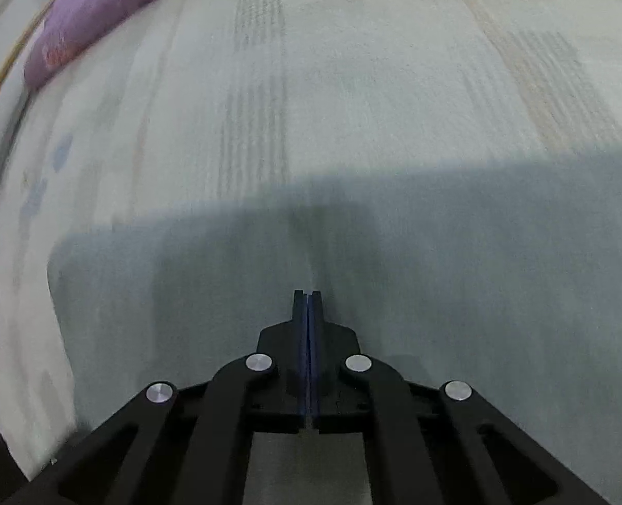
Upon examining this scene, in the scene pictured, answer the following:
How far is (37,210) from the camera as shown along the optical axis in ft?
1.098

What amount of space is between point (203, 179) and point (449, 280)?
17.4 cm

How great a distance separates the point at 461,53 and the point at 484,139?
69mm

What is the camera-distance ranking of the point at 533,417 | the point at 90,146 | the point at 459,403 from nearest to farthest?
the point at 459,403, the point at 533,417, the point at 90,146

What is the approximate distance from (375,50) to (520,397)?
0.228m

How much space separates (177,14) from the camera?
309mm

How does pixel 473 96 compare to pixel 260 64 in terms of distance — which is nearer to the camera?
pixel 473 96

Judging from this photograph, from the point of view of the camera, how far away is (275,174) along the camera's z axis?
0.631 feet

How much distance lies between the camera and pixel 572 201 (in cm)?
12.3

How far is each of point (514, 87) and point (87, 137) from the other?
44.8 centimetres

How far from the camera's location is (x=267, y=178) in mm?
194

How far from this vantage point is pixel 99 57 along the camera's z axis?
377 mm

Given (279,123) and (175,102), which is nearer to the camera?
(279,123)

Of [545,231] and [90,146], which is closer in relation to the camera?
[545,231]

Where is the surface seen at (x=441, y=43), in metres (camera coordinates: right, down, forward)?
(0.090, -0.138, 0.166)

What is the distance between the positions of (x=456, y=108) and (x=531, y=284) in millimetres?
106

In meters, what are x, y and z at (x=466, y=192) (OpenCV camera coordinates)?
(0.080, -0.029, 0.147)

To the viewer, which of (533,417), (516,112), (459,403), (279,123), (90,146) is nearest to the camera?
(459,403)

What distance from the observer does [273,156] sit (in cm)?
19.5

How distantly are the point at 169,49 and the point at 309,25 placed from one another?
0.611 ft

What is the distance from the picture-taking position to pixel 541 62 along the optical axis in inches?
5.40

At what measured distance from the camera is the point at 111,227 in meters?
0.248

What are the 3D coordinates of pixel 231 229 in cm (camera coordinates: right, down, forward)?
(-4.9, -1.4, 19.2)
